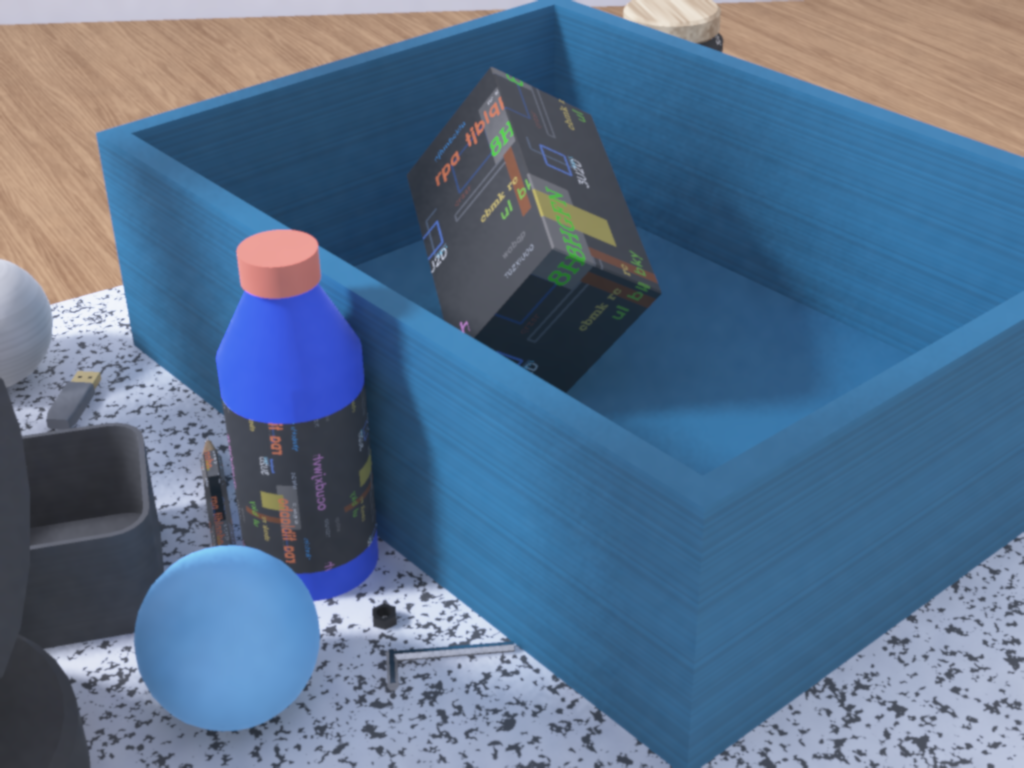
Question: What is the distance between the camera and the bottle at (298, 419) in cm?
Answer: about 56.5 centimetres

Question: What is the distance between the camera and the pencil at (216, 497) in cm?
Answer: about 65.8 centimetres

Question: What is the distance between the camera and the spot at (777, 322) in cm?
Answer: about 79.0 centimetres

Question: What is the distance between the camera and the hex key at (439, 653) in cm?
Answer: about 58.2 centimetres

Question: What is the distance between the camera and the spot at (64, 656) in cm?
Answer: about 58.8 centimetres

